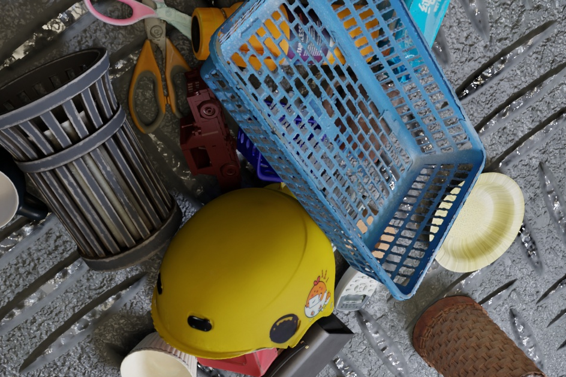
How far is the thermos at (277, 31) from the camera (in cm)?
69.3
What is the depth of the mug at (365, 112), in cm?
77.1
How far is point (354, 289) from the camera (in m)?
0.898
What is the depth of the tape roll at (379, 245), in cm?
90.1
